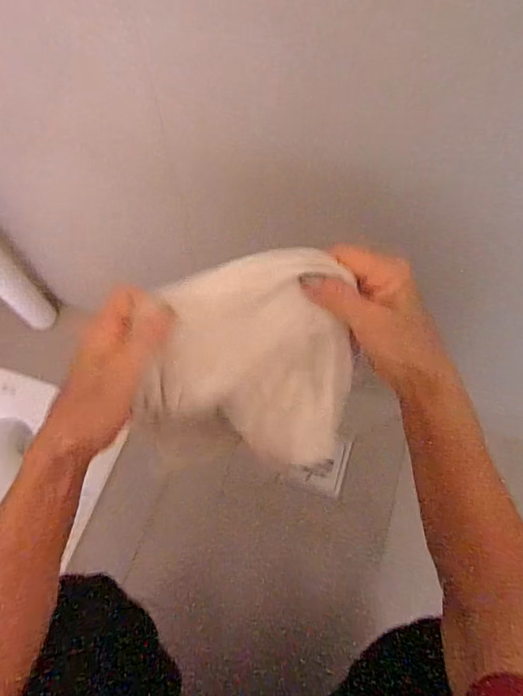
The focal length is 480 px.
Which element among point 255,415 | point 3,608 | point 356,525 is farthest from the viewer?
point 356,525

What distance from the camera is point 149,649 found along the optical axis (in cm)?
45.6

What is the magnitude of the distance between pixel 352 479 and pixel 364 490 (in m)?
0.024

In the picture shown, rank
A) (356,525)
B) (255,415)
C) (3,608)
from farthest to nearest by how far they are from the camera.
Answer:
(356,525) → (255,415) → (3,608)

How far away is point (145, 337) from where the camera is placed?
0.317m

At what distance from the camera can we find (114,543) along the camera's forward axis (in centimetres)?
70.0

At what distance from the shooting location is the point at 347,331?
32.6cm

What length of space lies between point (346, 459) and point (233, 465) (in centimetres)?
17.3

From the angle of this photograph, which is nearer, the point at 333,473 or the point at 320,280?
the point at 320,280

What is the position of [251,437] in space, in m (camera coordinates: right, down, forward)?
(-0.008, 0.070, 0.375)

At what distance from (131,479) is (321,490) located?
0.289 meters

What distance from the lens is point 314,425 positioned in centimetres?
34.6

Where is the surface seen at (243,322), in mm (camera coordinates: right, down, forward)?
(-13, -18, 332)

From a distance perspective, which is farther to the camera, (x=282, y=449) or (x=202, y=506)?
(x=202, y=506)

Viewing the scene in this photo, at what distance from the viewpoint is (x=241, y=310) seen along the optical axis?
329mm

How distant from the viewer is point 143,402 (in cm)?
35.0

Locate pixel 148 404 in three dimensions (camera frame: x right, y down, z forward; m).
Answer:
(-0.084, 0.041, 0.353)

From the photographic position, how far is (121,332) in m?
0.309

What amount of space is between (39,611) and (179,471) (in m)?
0.423

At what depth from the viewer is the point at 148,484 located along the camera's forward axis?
722mm

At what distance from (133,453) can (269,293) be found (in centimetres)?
49.3

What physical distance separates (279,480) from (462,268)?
40.7 centimetres

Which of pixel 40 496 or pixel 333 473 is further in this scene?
pixel 333 473
